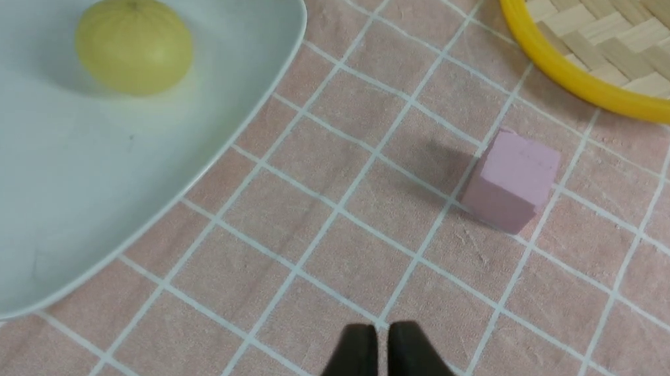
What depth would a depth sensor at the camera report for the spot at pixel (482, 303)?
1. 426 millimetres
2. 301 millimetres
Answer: 2. 301 millimetres
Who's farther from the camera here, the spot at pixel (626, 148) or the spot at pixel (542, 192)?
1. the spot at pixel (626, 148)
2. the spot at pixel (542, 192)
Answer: 1. the spot at pixel (626, 148)
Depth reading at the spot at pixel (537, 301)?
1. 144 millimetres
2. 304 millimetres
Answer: 2. 304 millimetres
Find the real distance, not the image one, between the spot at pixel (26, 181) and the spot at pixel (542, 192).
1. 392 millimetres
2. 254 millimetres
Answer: 2. 254 millimetres
